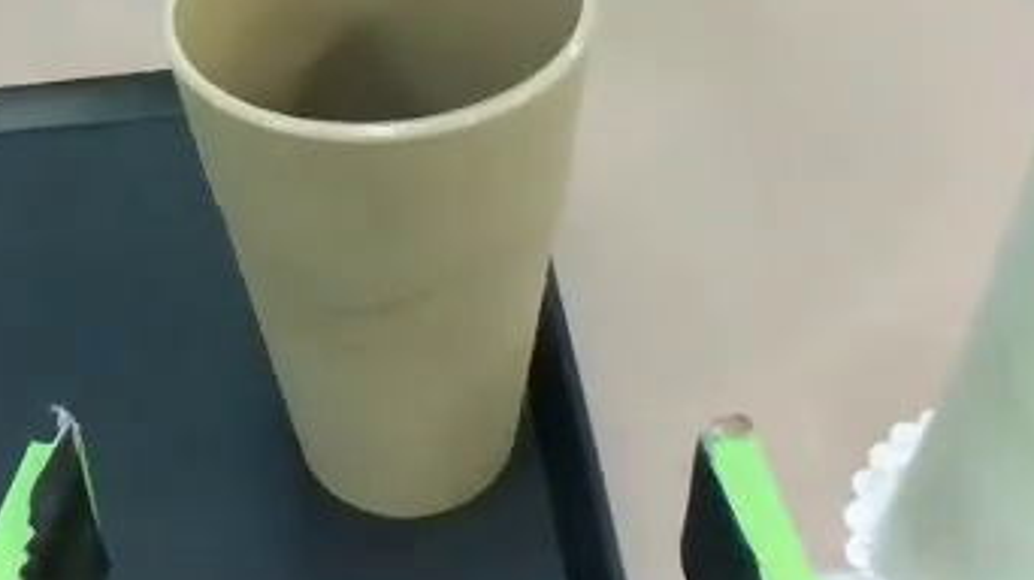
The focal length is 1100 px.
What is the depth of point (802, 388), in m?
0.323
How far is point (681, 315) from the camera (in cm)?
34.8
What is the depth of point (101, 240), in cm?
37.9
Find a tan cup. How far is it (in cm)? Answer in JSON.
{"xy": [382, 191], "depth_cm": 19.1}
